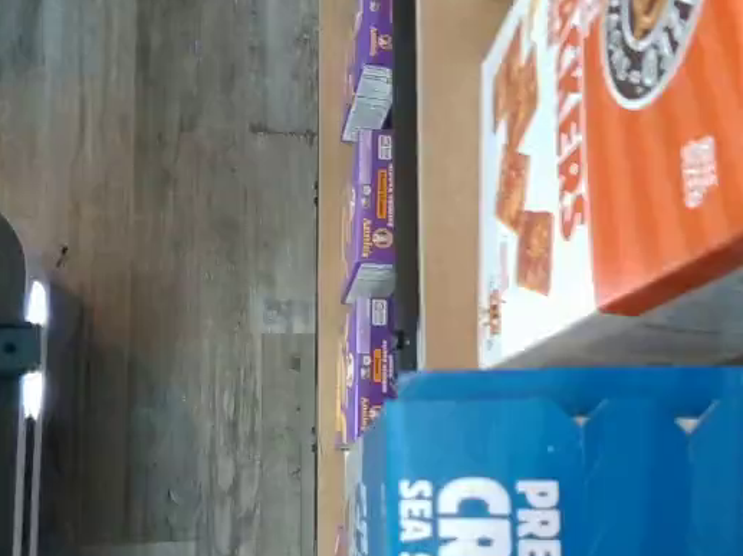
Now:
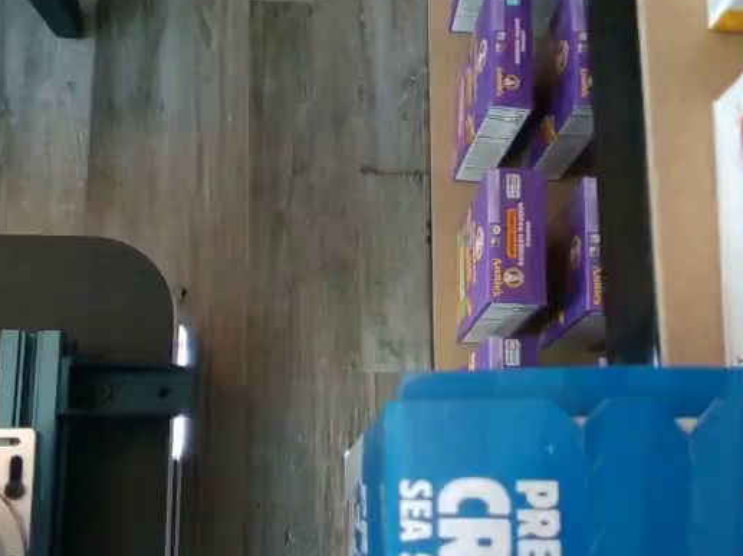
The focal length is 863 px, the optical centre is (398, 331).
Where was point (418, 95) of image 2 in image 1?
[310, 54]
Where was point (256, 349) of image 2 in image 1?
[140, 309]
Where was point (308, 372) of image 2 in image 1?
[193, 332]
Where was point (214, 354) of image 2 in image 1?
[96, 311]
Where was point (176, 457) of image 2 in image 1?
[30, 415]
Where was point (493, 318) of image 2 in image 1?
[365, 278]
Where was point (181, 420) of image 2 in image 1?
[36, 377]
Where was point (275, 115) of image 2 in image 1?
[162, 70]
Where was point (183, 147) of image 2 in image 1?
[65, 101]
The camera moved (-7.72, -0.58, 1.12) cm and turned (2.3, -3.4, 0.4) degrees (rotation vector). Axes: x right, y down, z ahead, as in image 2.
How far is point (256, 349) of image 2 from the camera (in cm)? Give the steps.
Match in image 1: (140, 309)
Lens distortion: small
With the camera's turn undone = (140, 309) rotated by (-2.3, 3.4, -0.4) degrees = (195, 345)
Disparity in x = 195 - 256 = -61 px
Pixels from centre = 195 - 398 = -203 px
Depth = (focal length · move right - pixels from centre · move ahead) / disparity = (863 · (-7.72) - (-203) · 1.12) / (-61) = (-6662.36 - (-227.36)) / (-61) = -6435 / (-61) = 105.5 cm
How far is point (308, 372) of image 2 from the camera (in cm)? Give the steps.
Match in image 1: (193, 332)
Lens distortion: small
With the camera's turn undone = (193, 332) rotated by (-2.3, 3.4, -0.4) degrees = (246, 368)
Disparity in x = 246 - 308 = -62 px
Pixels from centre = 246 - 398 = -152 px
Depth = (focal length · move right - pixels from centre · move ahead) / disparity = (863 · (-7.72) - (-152) · 1.12) / (-62) = (-6662.36 - (-170.24)) / (-62) = -6492.12 / (-62) = 104.7 cm
